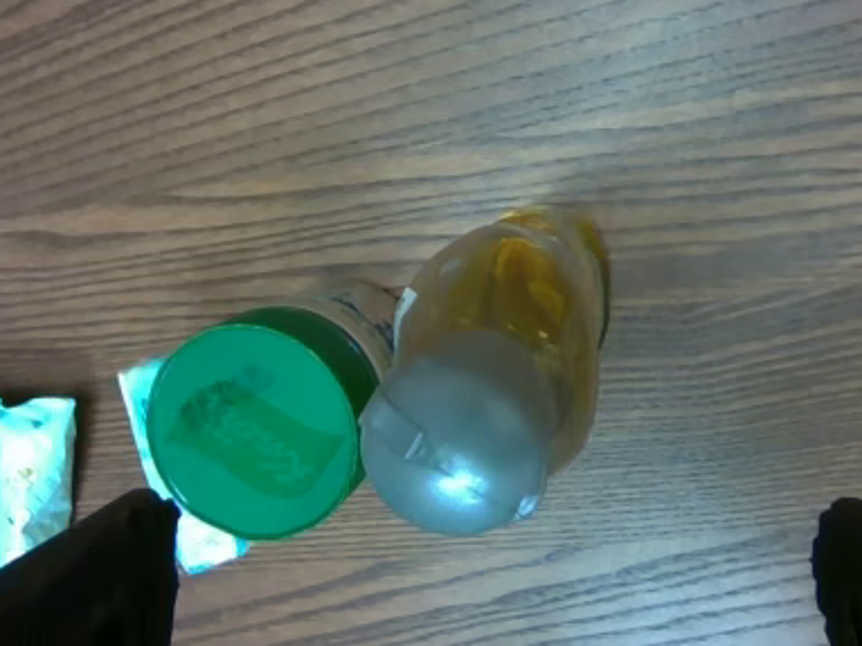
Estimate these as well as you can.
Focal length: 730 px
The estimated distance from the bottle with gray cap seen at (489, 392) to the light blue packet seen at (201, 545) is 7.3 in.
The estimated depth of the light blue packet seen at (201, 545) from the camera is 9.8 in.
